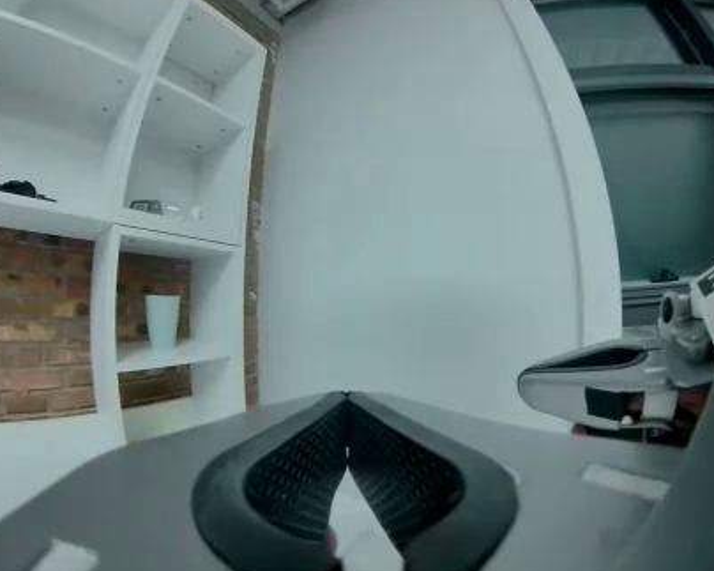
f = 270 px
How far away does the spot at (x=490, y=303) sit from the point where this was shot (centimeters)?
Roughly 63.5 centimeters.
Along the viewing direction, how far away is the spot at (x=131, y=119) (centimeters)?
Estimated at 36.5 centimeters.
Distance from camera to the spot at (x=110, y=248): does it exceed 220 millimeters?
Yes
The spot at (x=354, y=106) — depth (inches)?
33.6 inches, roughly.
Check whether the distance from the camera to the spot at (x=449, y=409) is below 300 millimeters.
No
